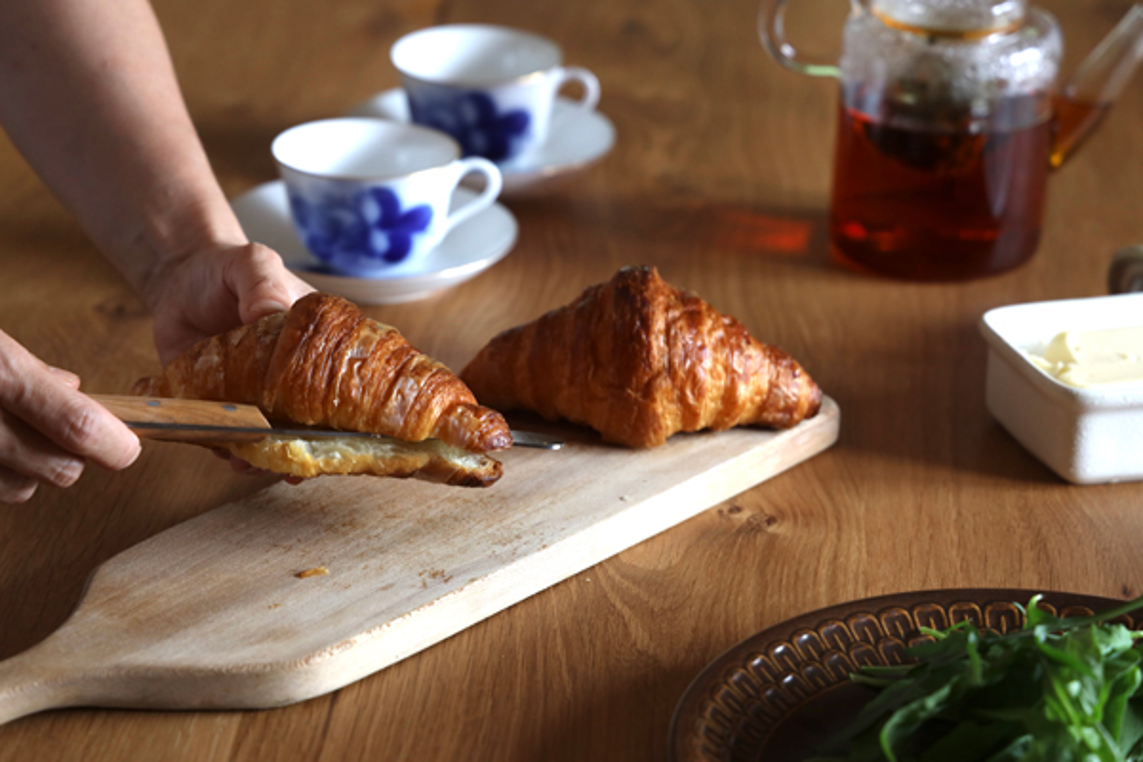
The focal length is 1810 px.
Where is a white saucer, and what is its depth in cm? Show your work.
Pixel: (399, 280)
Edges: (246, 235), (501, 258)
Span in the image = sqrt((501 - 246)**2 + (258 - 235)**2) = 256 px
Physical span ~ 13.7 cm
Depth = focal length * physical span / span in the image = 1810 * 13.7 / 256 = 96.9 cm
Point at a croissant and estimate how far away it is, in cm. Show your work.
Pixel: (341, 393)
Edges: (181, 355), (509, 442)
Span in the image = sqrt((509 - 181)**2 + (442 - 355)**2) = 339 px
Physical span ~ 13.9 cm
Depth = focal length * physical span / span in the image = 1810 * 13.9 / 339 = 74.2 cm
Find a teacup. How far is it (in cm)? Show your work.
Pixel: (376, 191)
Edges: (286, 185), (496, 197)
Span in the image = sqrt((496 - 286)**2 + (197 - 185)**2) = 210 px
Physical span ~ 10.8 cm
Depth = focal length * physical span / span in the image = 1810 * 10.8 / 210 = 93.1 cm
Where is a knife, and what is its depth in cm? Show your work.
Pixel: (235, 421)
Edges: (90, 395), (562, 444)
Span in the image = sqrt((562 - 90)**2 + (444 - 395)**2) = 475 px
Physical span ~ 18.7 cm
Depth = focal length * physical span / span in the image = 1810 * 18.7 / 475 = 71.3 cm
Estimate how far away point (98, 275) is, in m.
0.983
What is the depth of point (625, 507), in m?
0.760
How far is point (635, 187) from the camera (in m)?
1.106
